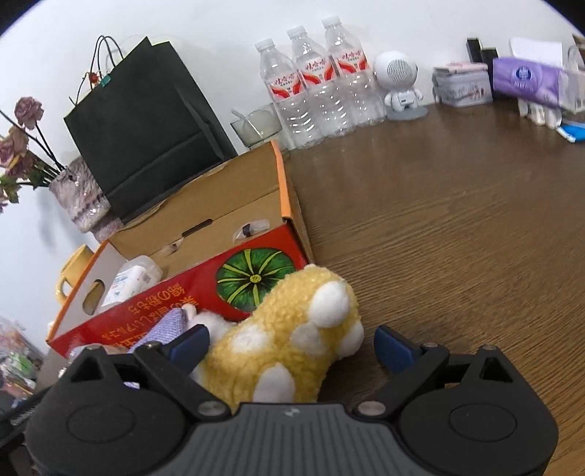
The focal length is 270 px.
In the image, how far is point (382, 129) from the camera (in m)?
0.42

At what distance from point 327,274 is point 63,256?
0.94 metres

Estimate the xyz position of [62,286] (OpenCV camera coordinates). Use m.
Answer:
(-0.490, 0.050, 0.422)

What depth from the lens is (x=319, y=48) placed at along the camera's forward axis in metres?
0.36

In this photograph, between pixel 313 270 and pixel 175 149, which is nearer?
pixel 313 270

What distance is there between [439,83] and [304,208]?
0.42 metres

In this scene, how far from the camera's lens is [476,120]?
0.33 metres

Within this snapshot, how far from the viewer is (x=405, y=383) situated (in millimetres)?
65

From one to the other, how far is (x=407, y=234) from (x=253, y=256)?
131 millimetres

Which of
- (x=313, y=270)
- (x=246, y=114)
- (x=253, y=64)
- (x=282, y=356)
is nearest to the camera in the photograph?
(x=282, y=356)

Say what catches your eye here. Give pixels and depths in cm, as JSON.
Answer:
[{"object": "plush toy", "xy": [289, 351], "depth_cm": 11.9}]

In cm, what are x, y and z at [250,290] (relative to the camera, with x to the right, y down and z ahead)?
(-3.1, 2.0, 19.3)

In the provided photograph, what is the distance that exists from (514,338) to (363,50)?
48.6 cm

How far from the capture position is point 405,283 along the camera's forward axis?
0.596ft

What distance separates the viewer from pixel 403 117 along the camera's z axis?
42.4 centimetres

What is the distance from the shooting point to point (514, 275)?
0.14 metres

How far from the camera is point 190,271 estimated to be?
0.17 m
